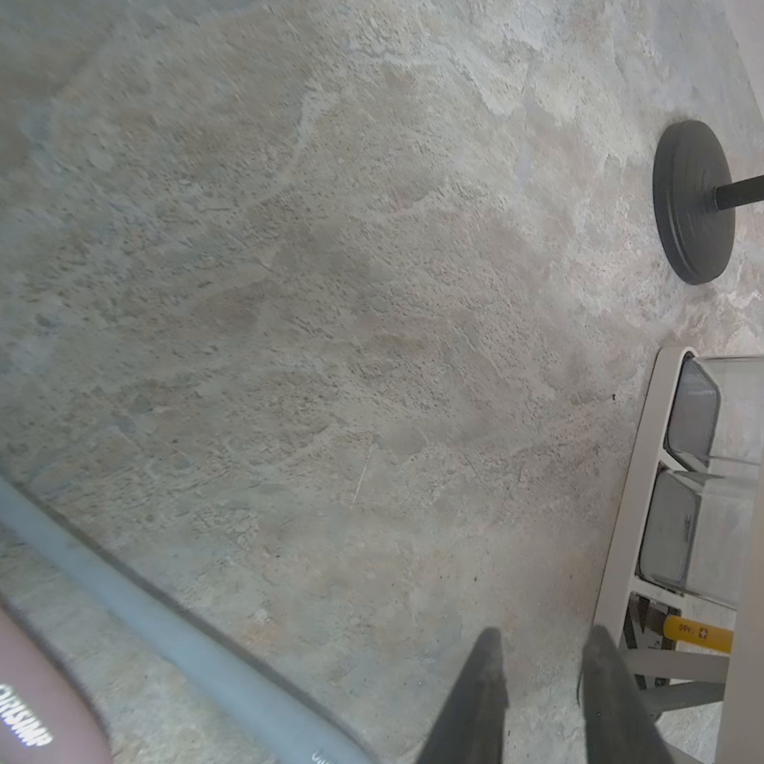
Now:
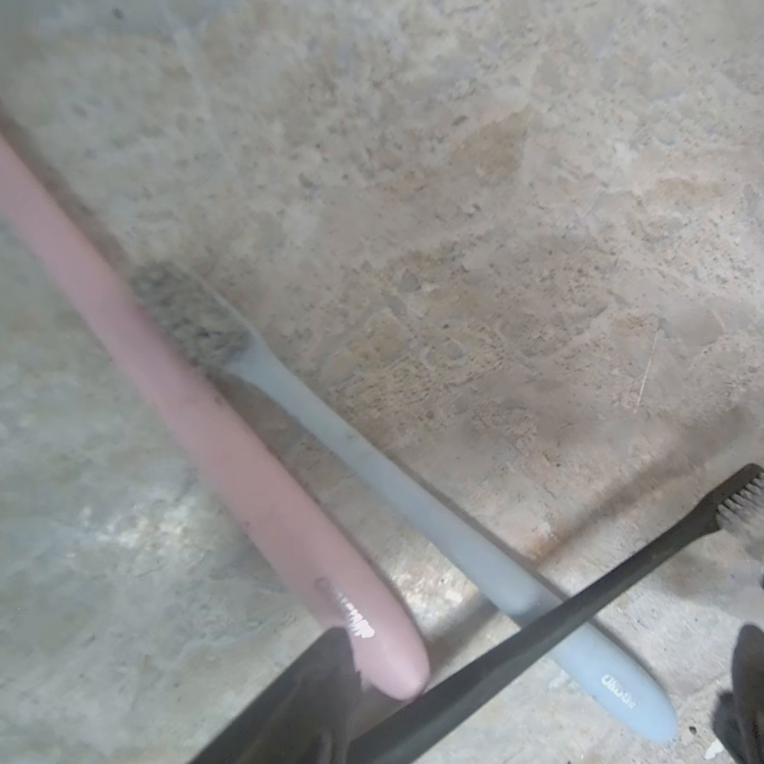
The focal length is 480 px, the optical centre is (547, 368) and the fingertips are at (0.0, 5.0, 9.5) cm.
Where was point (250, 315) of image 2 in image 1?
out of view
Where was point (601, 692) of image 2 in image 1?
out of view
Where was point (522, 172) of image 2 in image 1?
[258, 324]
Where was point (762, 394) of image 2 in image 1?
[459, 490]
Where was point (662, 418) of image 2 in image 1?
[375, 512]
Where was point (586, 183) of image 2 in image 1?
[314, 335]
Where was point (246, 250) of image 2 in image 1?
out of view
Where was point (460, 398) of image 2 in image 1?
[183, 502]
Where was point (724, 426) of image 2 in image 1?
[428, 516]
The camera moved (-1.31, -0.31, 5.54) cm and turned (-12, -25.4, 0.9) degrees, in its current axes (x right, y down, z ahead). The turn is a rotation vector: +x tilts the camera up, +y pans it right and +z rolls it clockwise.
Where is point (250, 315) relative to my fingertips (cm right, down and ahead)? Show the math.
Match in image 1: out of view, so can't triangulate
Estimated depth: about 9.6 cm
Right of the camera = (x - centre x) * depth / focal length = (250 - 547) * 9.6 / 480 = -5.9 cm
Down from the camera = (y - centre y) * depth / focal length = (315 - 368) * 9.6 / 480 = -1.1 cm
Offset = (right, down, depth) - fingertips = (-5.9, -1.1, 9.6) - (0.0, 5.0, 9.5) = (-5.9, -6.1, 0.1) cm
Between the fingers? no
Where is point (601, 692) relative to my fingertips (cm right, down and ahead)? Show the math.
Match in image 1: out of view, so can't triangulate
Estimated depth: about 14.3 cm
Right of the camera: about 1.6 cm
Down from the camera: about 9.0 cm
Offset = (right, down, depth) - fingertips = (1.6, 9.0, 14.3) - (0.0, 5.0, 9.5) = (1.6, 4.0, 4.8) cm
Between the fingers? no
